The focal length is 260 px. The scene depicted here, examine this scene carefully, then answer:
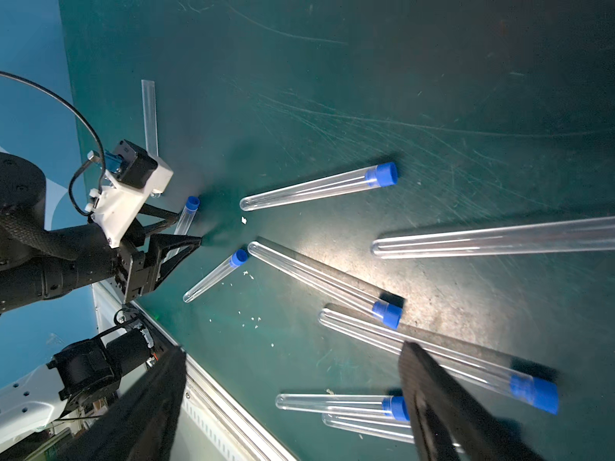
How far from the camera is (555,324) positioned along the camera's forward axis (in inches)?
6.62

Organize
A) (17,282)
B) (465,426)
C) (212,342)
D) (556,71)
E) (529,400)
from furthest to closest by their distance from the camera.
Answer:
1. (212,342)
2. (17,282)
3. (529,400)
4. (556,71)
5. (465,426)

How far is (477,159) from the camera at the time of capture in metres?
0.17

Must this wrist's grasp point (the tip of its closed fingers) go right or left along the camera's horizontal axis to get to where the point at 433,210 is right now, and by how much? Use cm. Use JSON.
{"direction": "right", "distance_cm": 8.9}

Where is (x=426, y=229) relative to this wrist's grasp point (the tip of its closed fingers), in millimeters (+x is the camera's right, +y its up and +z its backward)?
(86, 47, -94)

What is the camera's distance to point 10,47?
0.39 meters

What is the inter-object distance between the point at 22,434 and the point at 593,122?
0.64m

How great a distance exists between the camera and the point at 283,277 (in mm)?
275

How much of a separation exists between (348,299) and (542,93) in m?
0.18

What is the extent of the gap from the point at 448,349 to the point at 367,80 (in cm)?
19.3

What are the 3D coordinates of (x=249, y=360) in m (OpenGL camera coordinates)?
(-0.078, -0.157, -0.341)

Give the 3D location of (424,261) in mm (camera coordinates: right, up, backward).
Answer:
(84, -20, -198)

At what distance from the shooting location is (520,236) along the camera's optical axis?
0.17 meters

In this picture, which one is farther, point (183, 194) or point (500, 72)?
point (183, 194)

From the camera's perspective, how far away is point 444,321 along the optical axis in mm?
201

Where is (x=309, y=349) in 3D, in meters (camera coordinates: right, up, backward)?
(0.001, -0.115, -0.279)

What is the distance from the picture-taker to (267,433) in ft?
1.16

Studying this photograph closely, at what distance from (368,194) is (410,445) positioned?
8.11 inches

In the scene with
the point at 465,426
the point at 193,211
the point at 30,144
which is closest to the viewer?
the point at 465,426

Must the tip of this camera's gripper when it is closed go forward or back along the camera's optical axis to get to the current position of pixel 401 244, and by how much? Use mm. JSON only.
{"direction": "forward", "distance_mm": 105}

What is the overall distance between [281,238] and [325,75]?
5.64 inches

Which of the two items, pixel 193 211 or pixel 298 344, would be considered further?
pixel 193 211

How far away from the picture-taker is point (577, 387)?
171 mm

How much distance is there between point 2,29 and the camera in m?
0.38

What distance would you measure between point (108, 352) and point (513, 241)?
573mm

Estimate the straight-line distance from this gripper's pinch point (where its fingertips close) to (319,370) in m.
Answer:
0.20

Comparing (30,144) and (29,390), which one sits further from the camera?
(30,144)
